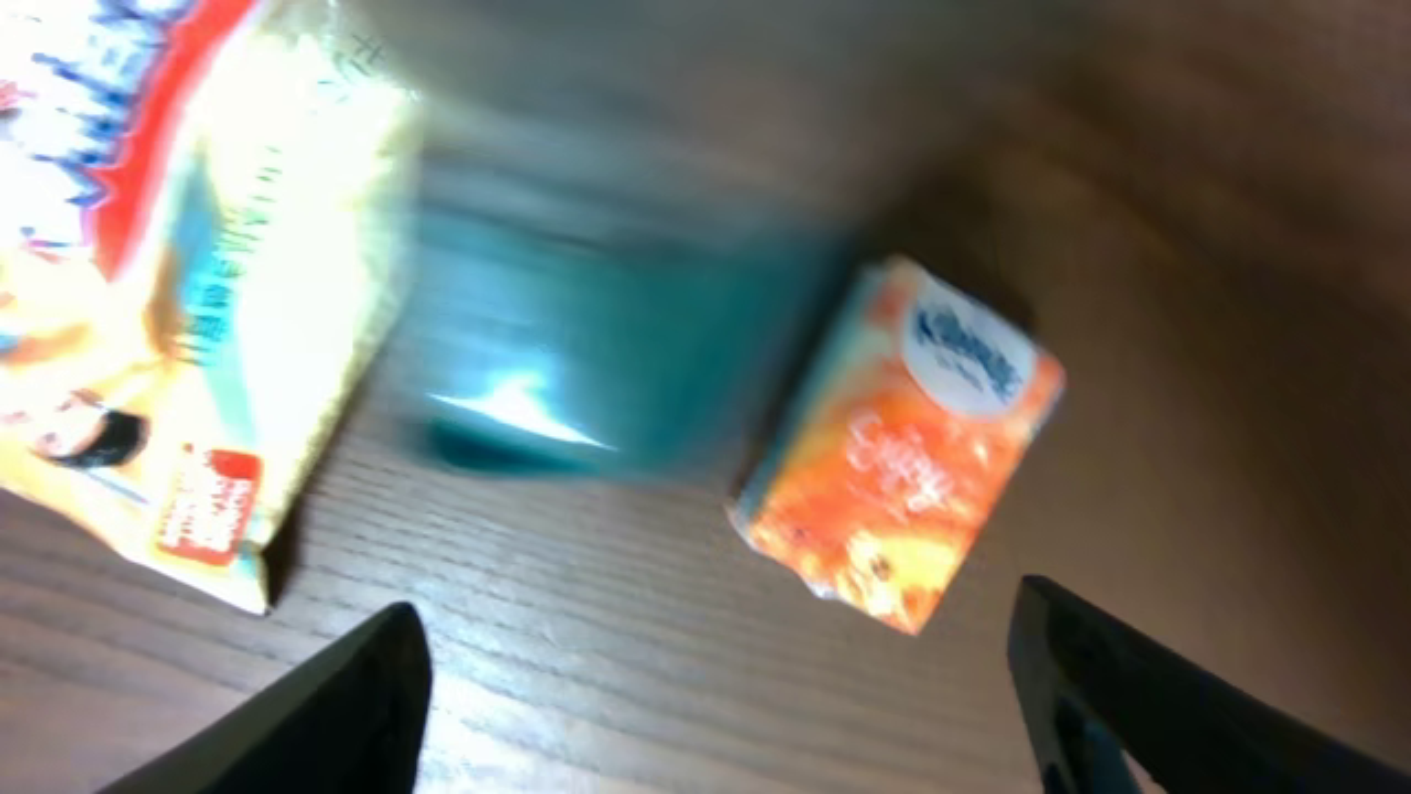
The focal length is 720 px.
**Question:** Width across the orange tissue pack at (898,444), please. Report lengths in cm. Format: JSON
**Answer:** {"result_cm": 5.4}

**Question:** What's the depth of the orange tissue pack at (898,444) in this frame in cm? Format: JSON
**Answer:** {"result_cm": 16.7}

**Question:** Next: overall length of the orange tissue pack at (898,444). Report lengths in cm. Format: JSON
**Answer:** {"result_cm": 7.9}

